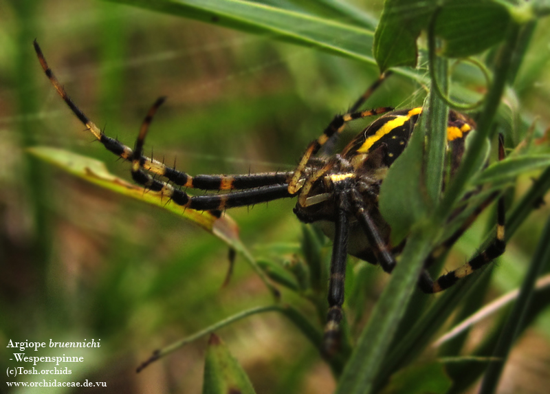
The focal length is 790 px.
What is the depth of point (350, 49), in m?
0.064
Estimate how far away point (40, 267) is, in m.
0.091
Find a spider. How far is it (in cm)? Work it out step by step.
Position in the image: (322, 192)
Opposite edges: (51, 82), (501, 230)
Size in the image = √((501 − 51)² + (230 − 82)²) = 474 px
Real size ≈ 4.0 cm
Depth = focal length × real size / size in the image = 790 × 4.0 / 474 = 6.7 cm
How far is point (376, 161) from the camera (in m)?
0.067
